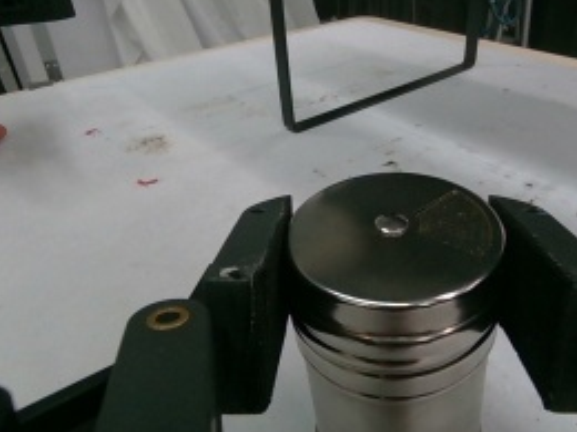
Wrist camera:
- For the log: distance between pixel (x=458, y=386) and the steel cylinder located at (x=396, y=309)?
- about 2.1 centimeters
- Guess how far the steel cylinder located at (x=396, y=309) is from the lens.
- about 6.3 centimeters
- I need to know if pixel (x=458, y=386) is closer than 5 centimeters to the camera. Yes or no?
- no
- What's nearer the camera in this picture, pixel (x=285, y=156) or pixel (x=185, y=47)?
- pixel (x=285, y=156)
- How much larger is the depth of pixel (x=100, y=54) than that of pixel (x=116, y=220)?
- about 143.3 centimeters
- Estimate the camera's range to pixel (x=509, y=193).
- about 23.4 centimeters
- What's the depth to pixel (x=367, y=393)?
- about 7.3 centimeters
